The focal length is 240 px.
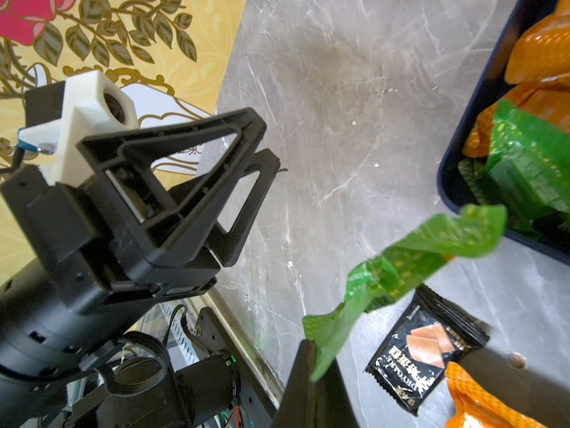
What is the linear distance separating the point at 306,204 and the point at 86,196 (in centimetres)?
19.1

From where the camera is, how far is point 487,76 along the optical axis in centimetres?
13.5

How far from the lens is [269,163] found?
0.179 metres

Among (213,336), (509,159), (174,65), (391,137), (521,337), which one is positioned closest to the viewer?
(509,159)

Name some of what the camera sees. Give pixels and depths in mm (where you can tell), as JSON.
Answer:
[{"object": "green cookie", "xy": [442, 241]}, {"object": "box", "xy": [451, 148], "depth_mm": 138}, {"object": "bench", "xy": [350, 111], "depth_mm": 241}]

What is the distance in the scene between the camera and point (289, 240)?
286 mm

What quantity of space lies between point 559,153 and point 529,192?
2.2 centimetres

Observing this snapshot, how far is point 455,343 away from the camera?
0.514 ft

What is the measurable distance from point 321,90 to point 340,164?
3.44 inches

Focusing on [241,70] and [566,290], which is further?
[241,70]

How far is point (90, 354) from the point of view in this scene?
0.449 ft

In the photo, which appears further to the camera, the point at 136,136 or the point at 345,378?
the point at 345,378

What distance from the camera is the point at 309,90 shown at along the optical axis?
0.925 feet

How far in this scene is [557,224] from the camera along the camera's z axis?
12.1 centimetres

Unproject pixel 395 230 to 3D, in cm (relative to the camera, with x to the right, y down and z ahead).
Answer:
(9.7, 1.4, 20.0)

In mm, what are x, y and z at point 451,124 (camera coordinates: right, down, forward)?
(131, -65, 176)

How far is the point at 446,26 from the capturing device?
0.603ft

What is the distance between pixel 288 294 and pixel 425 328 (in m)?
0.151
